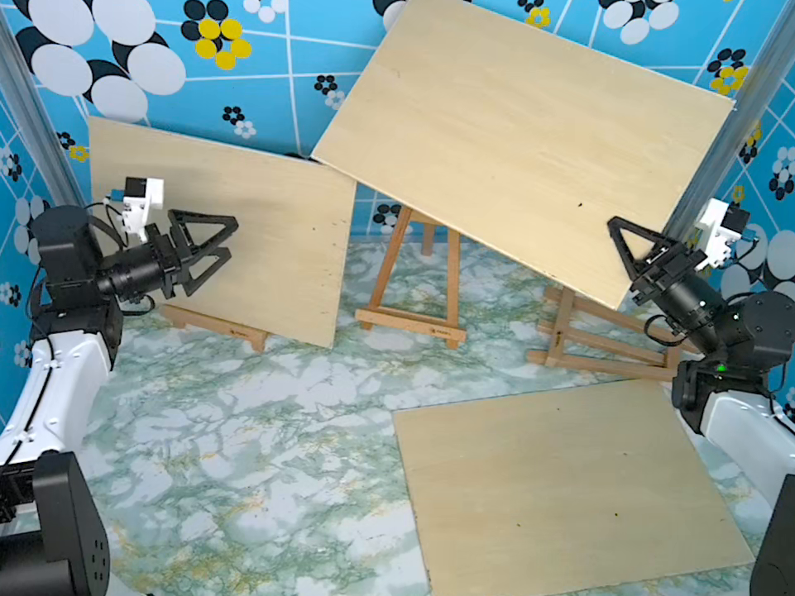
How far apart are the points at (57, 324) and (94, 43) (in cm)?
54.2
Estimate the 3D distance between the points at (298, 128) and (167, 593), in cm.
76.2
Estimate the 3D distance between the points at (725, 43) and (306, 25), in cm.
65.6
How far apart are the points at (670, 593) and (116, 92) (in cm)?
111.9
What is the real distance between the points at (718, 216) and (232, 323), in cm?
71.0
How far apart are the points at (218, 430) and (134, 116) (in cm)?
55.6
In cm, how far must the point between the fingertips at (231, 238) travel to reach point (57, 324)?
23.3
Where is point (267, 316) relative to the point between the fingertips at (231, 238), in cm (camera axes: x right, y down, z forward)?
1.9, 10.6, 22.3
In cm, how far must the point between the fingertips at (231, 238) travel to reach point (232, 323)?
28.4
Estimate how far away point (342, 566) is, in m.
0.837
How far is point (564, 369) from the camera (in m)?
1.035
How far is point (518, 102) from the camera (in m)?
0.821
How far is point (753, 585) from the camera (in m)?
0.490
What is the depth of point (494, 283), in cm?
115.9
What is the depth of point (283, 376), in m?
1.040
